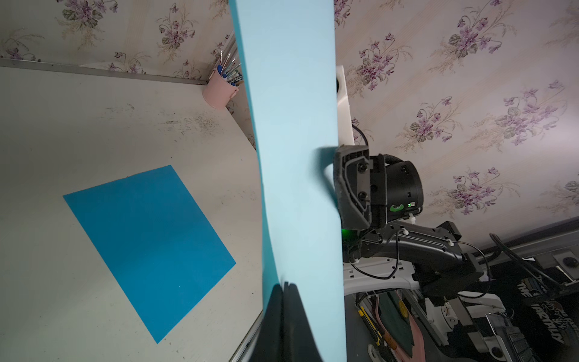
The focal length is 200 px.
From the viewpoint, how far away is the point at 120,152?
1.539 ft

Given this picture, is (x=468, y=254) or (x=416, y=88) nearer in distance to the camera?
(x=468, y=254)

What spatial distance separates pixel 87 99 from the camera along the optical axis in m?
0.478

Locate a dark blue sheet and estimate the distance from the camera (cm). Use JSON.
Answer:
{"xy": [150, 245], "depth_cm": 41.9}

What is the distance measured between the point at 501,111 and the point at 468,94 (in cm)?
8.4

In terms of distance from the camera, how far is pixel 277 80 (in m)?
0.083

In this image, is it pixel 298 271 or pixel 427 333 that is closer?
pixel 298 271

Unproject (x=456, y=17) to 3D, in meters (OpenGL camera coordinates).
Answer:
(0.435, 0.384, -0.517)

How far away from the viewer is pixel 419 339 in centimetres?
96.3

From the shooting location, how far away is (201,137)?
26.18 inches

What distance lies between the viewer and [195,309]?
0.416 m

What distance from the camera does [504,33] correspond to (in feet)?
1.595

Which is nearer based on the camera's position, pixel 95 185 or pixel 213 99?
pixel 95 185

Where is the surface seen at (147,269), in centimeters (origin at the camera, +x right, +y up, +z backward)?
(-26.9, -16.6, -39.6)

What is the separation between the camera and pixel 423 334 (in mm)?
1052

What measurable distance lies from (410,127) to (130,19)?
0.825 metres

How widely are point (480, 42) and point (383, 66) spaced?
22.1 centimetres

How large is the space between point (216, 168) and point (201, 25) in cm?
44.2
